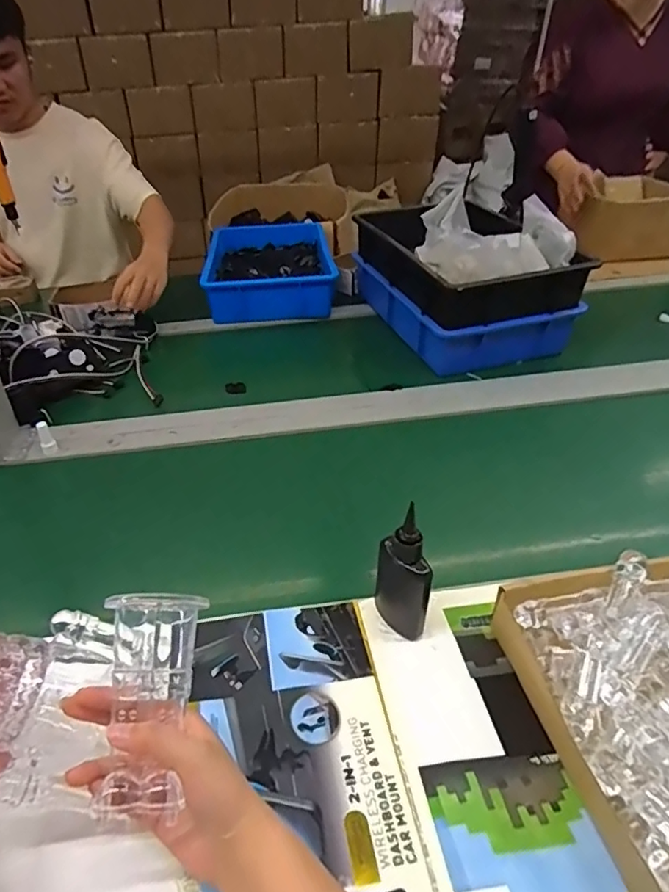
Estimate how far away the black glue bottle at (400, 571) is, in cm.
48.5
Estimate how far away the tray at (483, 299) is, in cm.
98.3
